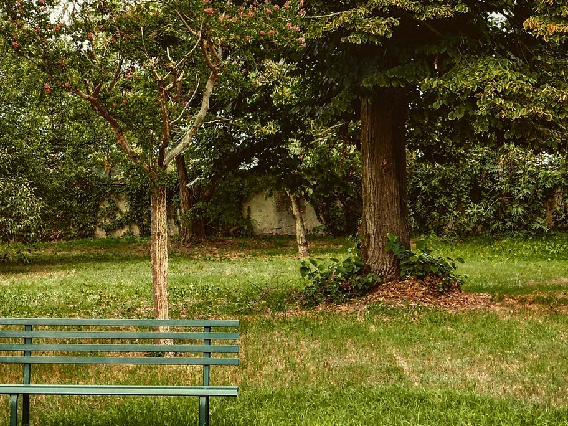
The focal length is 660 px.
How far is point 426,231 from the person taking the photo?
25.4m

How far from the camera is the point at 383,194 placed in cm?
1291

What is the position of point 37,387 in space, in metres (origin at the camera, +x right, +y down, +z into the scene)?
(-1.97, 1.40, 5.22)

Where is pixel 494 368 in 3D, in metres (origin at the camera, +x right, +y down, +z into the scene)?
(2.43, 1.80, 7.92)

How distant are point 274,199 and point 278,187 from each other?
530 inches

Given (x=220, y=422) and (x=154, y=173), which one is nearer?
(x=220, y=422)

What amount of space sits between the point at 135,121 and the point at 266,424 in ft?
16.0

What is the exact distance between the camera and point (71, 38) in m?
8.21

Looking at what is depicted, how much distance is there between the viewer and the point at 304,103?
13278 mm

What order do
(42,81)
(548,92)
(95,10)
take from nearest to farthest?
1. (95,10)
2. (548,92)
3. (42,81)

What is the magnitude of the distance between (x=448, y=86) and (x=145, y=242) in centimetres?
1925

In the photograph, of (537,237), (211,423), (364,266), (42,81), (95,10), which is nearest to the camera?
(211,423)

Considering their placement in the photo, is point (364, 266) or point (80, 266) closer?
point (364, 266)

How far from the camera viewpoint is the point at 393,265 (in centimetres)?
1298

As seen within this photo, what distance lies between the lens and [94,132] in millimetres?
22098

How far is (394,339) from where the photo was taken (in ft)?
31.1

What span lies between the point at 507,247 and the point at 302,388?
56.6 ft

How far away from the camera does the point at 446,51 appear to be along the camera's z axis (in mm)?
11167

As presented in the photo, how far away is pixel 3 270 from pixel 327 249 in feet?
35.6

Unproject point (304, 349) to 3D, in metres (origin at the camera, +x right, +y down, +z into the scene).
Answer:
(0.27, 1.80, 8.82)

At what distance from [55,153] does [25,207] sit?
4.09 metres

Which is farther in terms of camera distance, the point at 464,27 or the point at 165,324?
the point at 464,27

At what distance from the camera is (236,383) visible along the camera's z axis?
23.6ft
